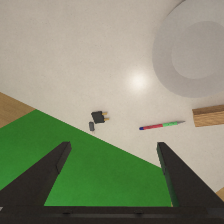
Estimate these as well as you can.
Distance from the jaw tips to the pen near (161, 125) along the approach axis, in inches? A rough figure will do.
10 in.
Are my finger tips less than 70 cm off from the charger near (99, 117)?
yes
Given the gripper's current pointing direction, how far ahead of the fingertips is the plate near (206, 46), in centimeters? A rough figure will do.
Around 25 cm forward.
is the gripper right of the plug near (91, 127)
yes
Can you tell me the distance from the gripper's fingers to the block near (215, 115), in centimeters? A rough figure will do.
About 32 cm.
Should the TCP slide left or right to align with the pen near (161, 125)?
That's right.
